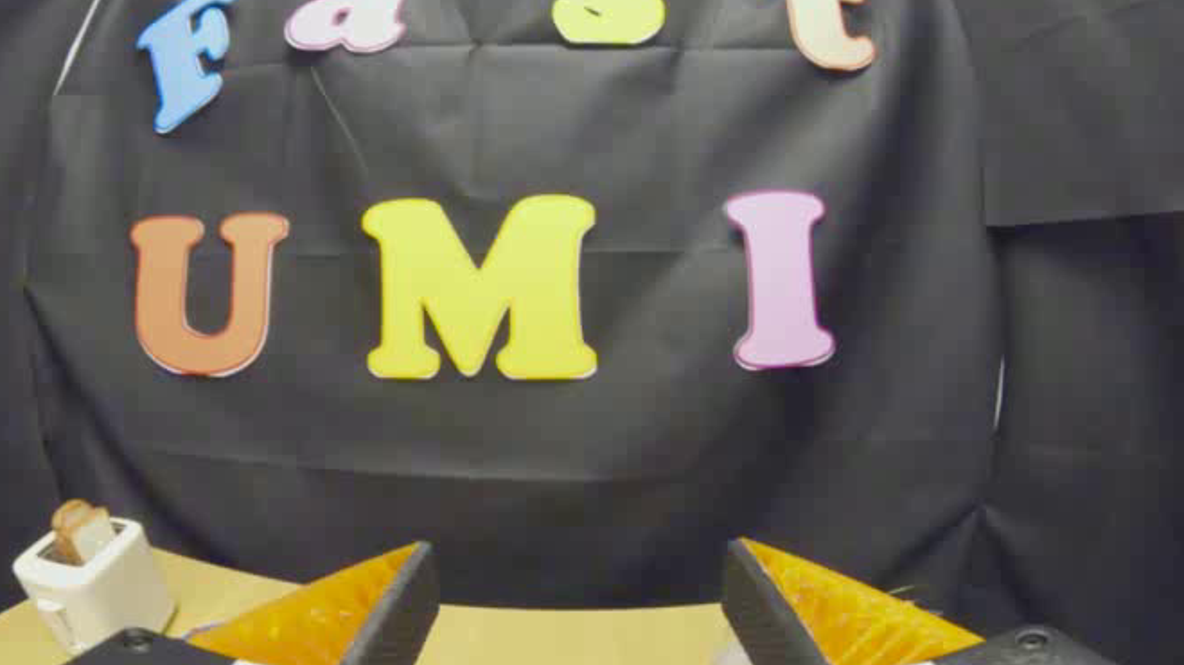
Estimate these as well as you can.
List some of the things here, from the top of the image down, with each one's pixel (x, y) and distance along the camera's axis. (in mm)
colorful foam letter: [164, 245]; 766 mm
colorful foam letter: [530, 270]; 841 mm
colorful foam letter: [784, 329]; 852 mm

